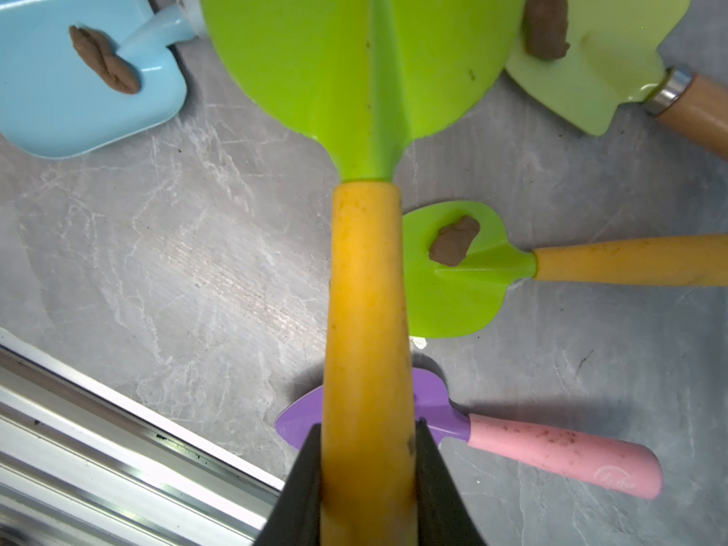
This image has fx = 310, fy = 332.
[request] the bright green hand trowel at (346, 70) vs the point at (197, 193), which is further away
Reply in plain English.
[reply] As for the bright green hand trowel at (346, 70) and the point at (197, 193), the farther away is the point at (197, 193).
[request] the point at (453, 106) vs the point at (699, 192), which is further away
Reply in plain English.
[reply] As for the point at (453, 106) and the point at (699, 192), the farther away is the point at (699, 192).
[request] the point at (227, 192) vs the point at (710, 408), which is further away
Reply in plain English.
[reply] As for the point at (227, 192) and the point at (710, 408), the farther away is the point at (710, 408).
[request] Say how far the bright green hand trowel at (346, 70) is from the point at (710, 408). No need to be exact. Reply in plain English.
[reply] The distance of the bright green hand trowel at (346, 70) from the point at (710, 408) is about 30 cm.
